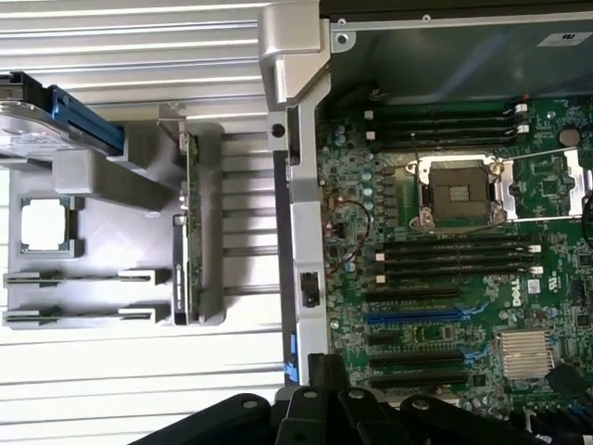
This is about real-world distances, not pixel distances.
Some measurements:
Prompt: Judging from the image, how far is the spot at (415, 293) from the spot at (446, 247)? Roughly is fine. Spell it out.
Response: Two inches

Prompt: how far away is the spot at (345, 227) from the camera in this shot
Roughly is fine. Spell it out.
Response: Fourteen inches

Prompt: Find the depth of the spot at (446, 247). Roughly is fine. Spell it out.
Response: Fourteen inches

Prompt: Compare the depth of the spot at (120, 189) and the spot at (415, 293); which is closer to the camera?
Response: The spot at (120, 189)

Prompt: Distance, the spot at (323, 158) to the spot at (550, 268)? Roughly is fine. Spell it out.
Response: Ten inches

